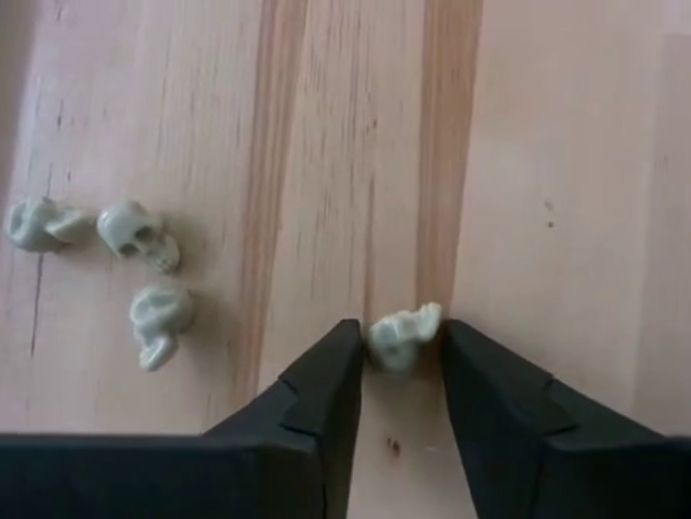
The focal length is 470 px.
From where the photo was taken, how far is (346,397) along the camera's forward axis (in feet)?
0.246

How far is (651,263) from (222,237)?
10.0 cm

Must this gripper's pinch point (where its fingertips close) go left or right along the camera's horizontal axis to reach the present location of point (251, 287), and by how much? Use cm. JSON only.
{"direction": "left", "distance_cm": 3.7}

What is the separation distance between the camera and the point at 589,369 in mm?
103

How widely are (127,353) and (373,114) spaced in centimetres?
8.2

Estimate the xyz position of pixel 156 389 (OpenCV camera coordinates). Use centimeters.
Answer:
(-4.5, 3.1, 11.3)

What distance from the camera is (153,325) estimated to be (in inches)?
4.26

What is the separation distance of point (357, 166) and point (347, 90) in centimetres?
1.9

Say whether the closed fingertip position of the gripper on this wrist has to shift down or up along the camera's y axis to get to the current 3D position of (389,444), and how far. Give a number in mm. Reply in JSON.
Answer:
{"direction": "down", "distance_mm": 23}

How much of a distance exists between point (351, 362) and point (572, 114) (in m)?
0.078

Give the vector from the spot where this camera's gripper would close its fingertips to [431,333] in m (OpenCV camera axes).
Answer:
(0.004, -0.003, -0.006)

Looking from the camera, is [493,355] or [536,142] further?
[536,142]

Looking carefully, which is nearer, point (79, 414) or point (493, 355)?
point (493, 355)

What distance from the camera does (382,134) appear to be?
0.111 meters

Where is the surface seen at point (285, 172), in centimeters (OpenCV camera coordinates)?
(-1.4, -2.1, 11.3)

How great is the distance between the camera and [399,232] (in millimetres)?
109

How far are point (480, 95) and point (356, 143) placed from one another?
31 millimetres

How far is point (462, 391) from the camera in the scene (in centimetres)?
8.9

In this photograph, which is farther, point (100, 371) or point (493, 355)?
point (100, 371)

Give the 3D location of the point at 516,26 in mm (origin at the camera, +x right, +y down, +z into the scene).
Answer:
(41, -55, 109)

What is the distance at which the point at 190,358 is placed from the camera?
4.43 inches

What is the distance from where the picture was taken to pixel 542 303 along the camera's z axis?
10.5 centimetres

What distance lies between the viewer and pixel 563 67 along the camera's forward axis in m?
0.107

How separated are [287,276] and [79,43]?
0.079 m

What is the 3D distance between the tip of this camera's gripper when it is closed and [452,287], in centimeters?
1.7
